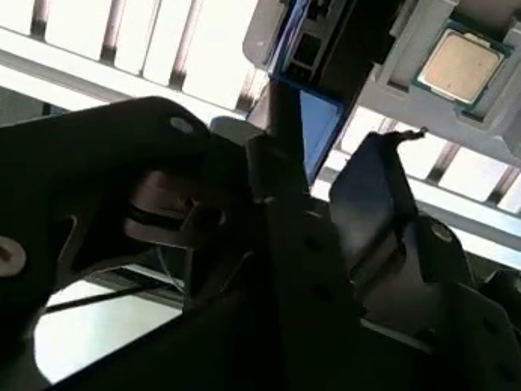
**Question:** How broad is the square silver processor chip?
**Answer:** 32 mm

